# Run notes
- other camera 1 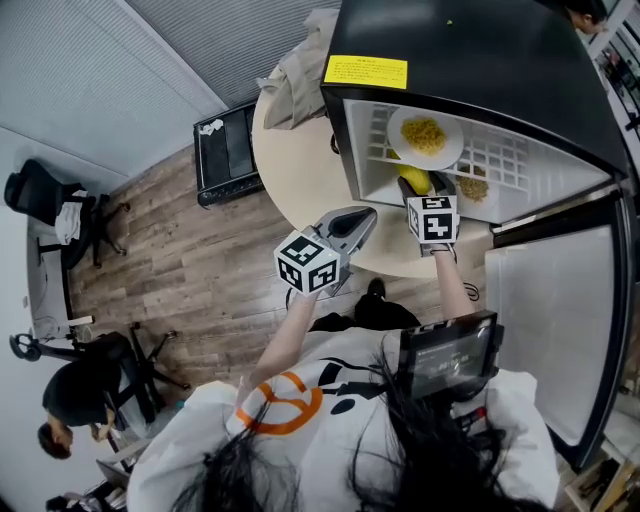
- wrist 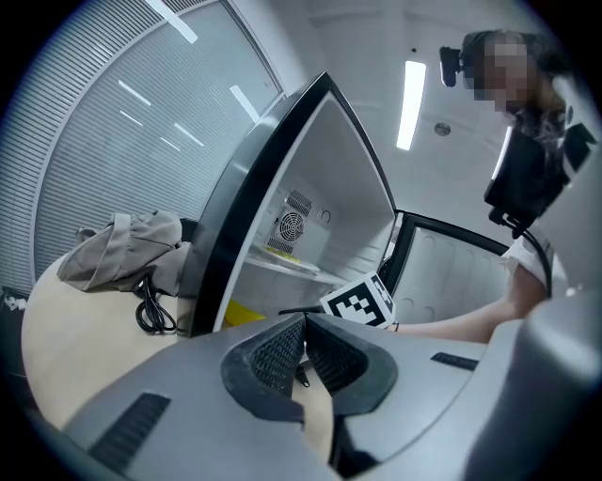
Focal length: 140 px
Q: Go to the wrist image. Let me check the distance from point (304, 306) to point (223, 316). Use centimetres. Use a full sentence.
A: The distance from point (304, 306) to point (223, 316) is 39.1cm.
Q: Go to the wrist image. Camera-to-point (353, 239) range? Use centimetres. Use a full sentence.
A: Point (353, 239) lies at roughly 43.7cm from the camera.
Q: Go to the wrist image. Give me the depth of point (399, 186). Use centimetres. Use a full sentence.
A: Relative to the camera, point (399, 186) sits at a depth of 229.7cm.
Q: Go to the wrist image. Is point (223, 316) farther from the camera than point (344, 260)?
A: No.
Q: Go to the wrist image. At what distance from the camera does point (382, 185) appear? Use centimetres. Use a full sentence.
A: The range from the camera to point (382, 185) is 27.0cm.
